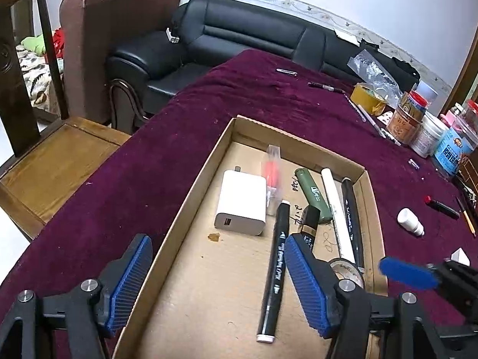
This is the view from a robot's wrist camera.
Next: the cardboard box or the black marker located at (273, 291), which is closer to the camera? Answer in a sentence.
Checking the cardboard box against the black marker located at (273, 291), the one with less depth is the cardboard box.
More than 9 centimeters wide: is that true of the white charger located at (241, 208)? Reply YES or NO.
NO
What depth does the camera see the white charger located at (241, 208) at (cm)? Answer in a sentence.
The z-distance from the camera to the white charger located at (241, 208) is 21.8 centimeters.
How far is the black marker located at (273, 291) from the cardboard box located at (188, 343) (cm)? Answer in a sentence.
The black marker located at (273, 291) and the cardboard box located at (188, 343) are 8.3 centimeters apart.
